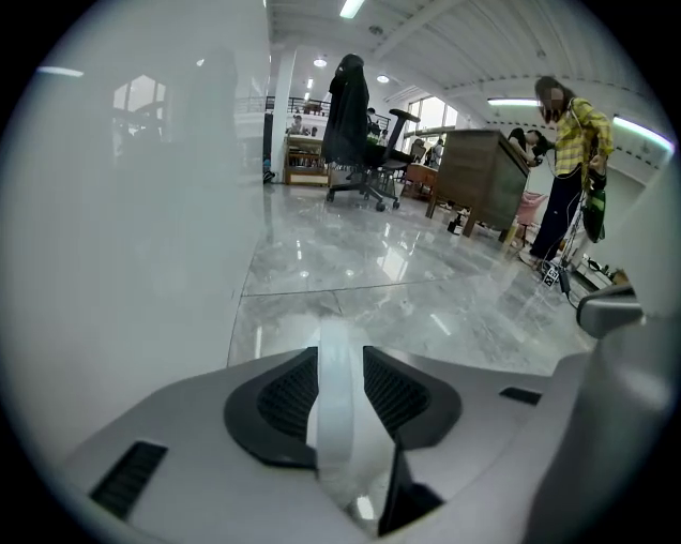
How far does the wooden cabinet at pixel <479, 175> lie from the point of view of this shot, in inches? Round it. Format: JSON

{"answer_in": 30}

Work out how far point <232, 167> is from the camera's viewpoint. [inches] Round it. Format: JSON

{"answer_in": 8}

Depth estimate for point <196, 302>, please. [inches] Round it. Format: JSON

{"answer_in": 5}

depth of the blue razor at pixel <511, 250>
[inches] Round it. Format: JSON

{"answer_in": null}

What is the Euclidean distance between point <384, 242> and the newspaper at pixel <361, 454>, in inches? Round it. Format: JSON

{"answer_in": null}

